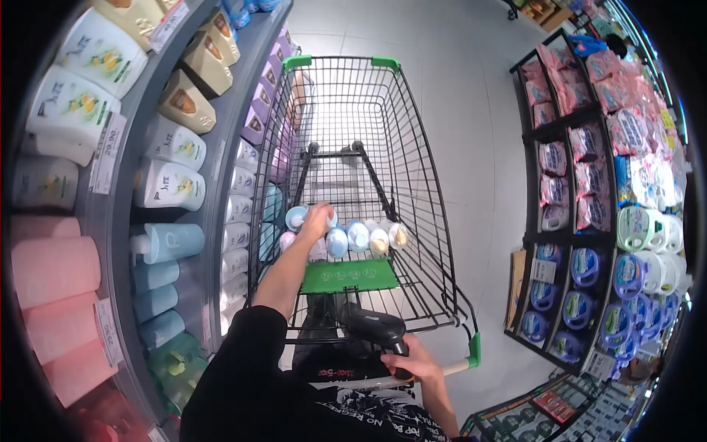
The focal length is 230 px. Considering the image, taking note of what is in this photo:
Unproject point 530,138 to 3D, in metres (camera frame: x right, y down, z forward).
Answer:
(1.382, -0.669, 1.279)

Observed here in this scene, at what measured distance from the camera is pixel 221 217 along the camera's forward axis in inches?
19.11

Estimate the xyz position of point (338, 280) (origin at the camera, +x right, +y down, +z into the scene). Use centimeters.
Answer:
(-4.5, 15.5, 60.5)

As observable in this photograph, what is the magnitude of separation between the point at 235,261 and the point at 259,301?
0.436m

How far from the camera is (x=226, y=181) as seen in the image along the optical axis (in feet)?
1.603

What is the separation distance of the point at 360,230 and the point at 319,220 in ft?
0.440

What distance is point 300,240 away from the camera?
50.0 cm

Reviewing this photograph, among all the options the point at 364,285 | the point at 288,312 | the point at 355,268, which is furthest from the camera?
the point at 355,268

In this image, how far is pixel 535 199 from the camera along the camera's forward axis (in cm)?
128.0

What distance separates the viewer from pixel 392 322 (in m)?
0.348

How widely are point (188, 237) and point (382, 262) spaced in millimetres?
549

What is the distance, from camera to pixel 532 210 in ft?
4.323

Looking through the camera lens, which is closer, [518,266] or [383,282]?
[383,282]

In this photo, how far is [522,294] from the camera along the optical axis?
128.8cm

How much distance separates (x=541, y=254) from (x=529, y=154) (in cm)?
76.7

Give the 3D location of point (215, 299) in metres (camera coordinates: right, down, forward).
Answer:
(-0.355, 0.192, 0.475)

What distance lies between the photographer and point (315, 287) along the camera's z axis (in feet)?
1.868

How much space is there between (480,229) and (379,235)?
101.1 cm

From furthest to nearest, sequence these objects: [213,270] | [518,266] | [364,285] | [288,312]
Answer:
[518,266] > [364,285] > [213,270] > [288,312]

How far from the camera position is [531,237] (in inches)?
51.50

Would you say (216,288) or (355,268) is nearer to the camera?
(216,288)

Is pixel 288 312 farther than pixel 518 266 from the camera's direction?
No

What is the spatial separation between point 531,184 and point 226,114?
187.7 cm
